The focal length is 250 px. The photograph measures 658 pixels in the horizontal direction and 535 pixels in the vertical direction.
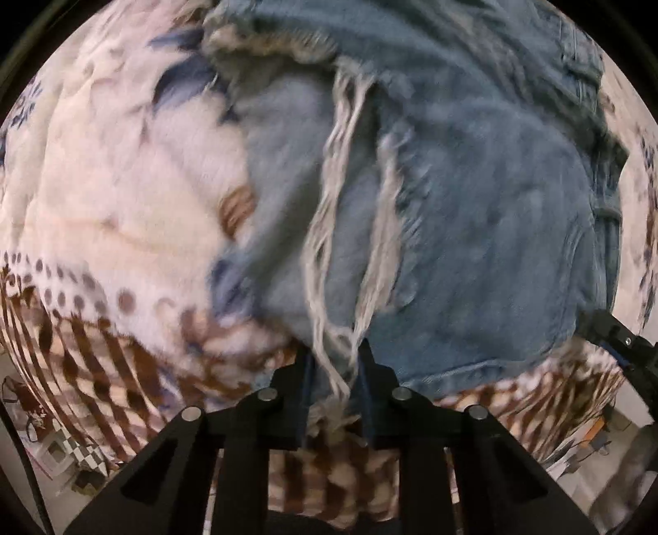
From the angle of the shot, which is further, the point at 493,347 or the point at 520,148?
the point at 493,347

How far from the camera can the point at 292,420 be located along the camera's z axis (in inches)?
2.43

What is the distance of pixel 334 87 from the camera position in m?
0.07

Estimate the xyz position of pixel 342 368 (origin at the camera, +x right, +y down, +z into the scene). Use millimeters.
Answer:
(5, 35, 95)

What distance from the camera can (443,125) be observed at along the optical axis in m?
0.08

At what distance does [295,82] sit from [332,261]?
0.219 ft

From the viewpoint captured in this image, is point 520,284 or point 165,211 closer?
point 165,211

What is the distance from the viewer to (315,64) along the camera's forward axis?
0.217 ft

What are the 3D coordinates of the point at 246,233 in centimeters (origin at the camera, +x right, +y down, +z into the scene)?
(-2.7, -1.5, 7.8)

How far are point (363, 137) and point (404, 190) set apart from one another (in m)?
0.02

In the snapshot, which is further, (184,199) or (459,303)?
(459,303)

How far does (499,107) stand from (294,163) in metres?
0.10

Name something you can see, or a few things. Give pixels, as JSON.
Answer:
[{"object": "fluffy cream blanket", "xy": [123, 185]}]

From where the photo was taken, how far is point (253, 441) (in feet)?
0.17

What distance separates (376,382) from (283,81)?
109 millimetres

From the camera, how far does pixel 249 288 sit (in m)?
0.08

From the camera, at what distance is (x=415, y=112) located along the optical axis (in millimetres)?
76

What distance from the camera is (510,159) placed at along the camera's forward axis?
0.277 feet
